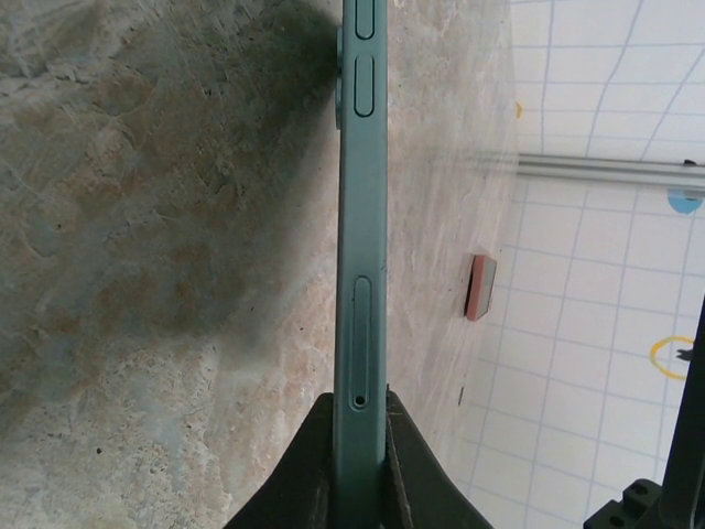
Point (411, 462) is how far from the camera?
2.5 in
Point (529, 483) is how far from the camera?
28.1 in
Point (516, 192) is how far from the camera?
31.8 in
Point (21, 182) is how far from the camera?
2.6 in
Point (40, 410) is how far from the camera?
2.9 in
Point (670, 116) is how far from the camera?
22.7 in
